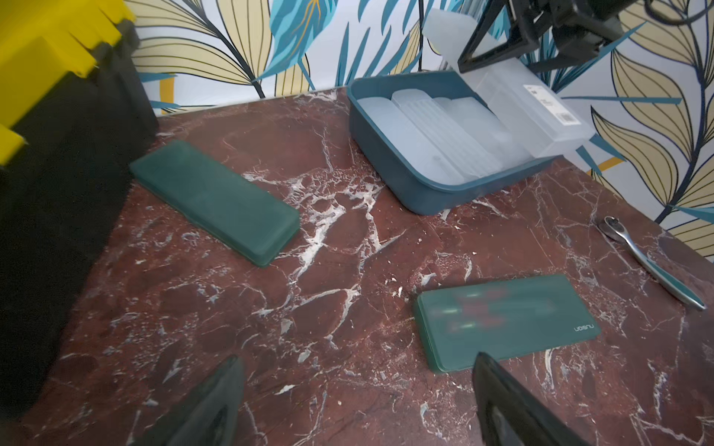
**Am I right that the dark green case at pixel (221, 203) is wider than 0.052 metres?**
Yes

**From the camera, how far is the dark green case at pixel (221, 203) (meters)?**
0.280 metres

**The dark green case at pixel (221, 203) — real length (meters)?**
0.199 metres

